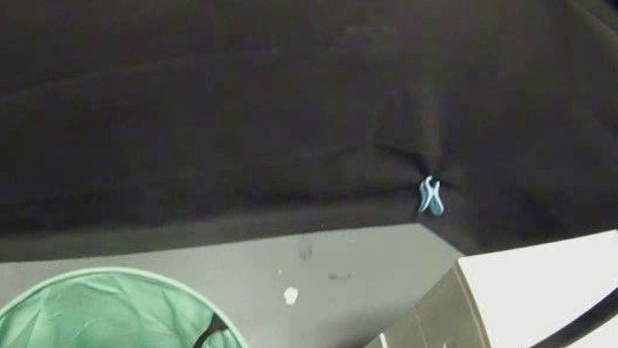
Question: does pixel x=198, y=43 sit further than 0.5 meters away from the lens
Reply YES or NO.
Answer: YES

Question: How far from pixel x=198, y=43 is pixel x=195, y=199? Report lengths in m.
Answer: Approximately 0.484 meters.

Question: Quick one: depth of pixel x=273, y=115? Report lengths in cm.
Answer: About 83.5 centimeters from the camera.

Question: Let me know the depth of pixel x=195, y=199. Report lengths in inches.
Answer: Estimated at 37.2 inches.

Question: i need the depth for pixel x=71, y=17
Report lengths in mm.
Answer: Roughly 481 millimeters from the viewpoint.

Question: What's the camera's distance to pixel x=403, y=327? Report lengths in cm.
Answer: Maybe 55.2 centimeters.

